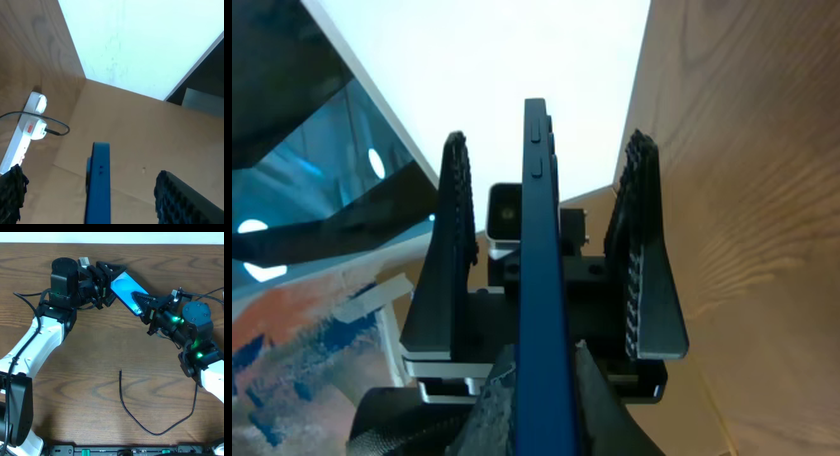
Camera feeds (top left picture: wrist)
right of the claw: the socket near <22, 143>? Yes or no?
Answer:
no
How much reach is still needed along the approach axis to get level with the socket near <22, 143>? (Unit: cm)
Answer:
roughly 33.9 cm
